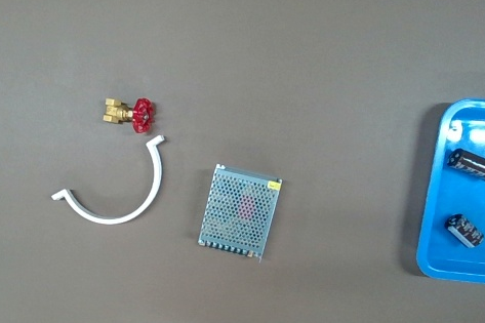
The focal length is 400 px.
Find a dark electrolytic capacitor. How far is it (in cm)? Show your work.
Position in the image: (458, 225)
Edge pixels: (450, 218), (478, 243)
Size in the image = √((478 - 450)² + (243 - 218)²) = 38 px
Real size ≈ 5.2 cm
Depth = focal length × real size / size in the image = 400 × 5.2 / 38 = 54.7 cm
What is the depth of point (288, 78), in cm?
59.5
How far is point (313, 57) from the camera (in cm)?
58.8
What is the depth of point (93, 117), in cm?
62.3
